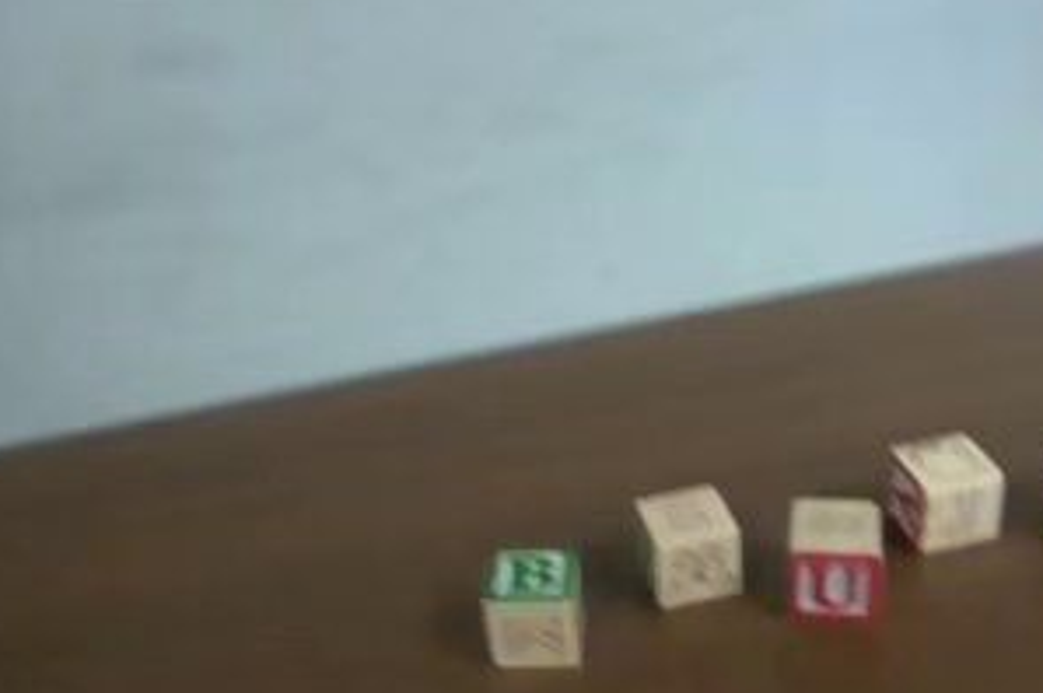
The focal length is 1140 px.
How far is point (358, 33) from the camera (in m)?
0.50
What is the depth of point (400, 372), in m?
0.59
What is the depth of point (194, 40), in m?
0.49
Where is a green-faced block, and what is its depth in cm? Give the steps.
Location: (530, 572)
Endpoints: (491, 575), (579, 575)
Size in the image = 579 − 491 = 88 px
Real size ≈ 3.1 cm
Distance = focal length × real size / size in the image = 1140 × 3.1 / 88 = 40.2 cm
